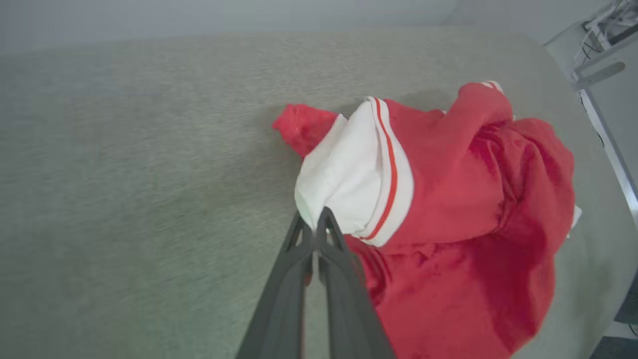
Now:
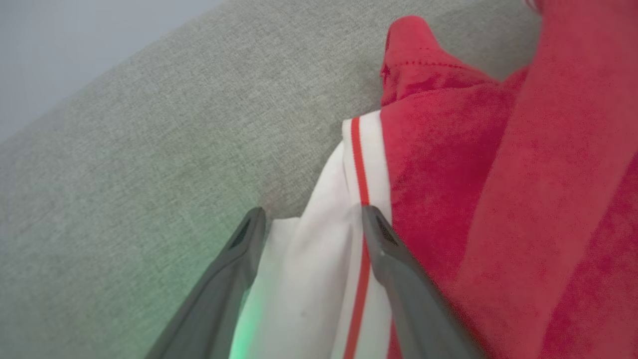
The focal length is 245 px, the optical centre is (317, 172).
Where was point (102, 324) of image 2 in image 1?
out of view
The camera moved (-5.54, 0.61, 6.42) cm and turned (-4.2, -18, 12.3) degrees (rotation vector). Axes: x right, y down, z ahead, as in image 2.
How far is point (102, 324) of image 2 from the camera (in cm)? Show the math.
Same point in image 1: out of view, so can't triangulate
Depth by eye ~ 11.0 cm
